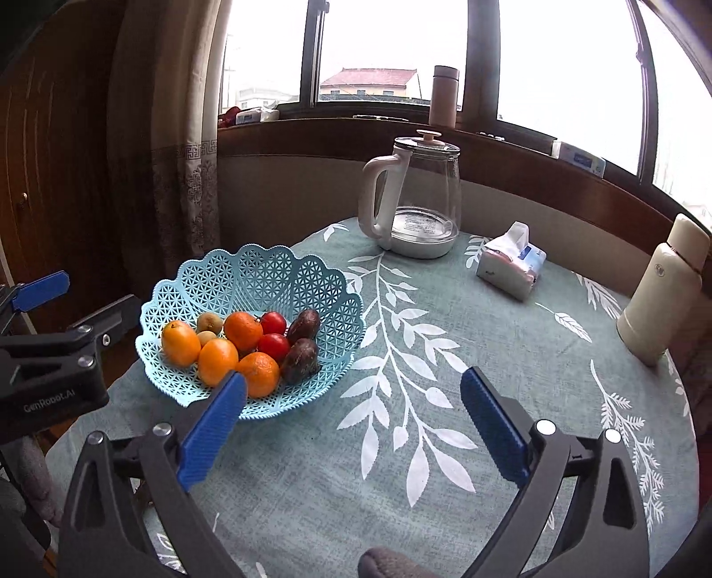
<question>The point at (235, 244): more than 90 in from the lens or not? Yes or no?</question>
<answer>no</answer>
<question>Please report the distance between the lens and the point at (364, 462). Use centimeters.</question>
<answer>18.2 cm</answer>
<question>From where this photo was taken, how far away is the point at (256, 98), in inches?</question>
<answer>31.1 in</answer>
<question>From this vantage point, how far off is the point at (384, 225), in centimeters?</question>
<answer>42.8 cm</answer>
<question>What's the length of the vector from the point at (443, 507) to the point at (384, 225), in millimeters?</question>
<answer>388 mm</answer>
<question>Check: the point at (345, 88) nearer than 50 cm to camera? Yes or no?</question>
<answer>no</answer>
